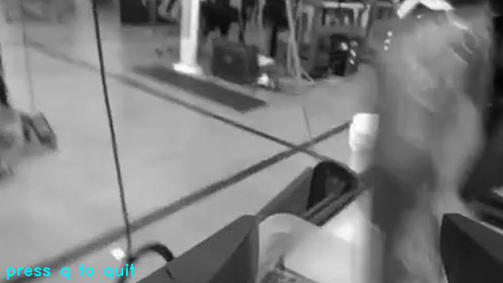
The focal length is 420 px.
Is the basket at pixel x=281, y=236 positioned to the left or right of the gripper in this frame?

left

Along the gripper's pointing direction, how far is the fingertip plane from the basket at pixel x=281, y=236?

0.288 meters

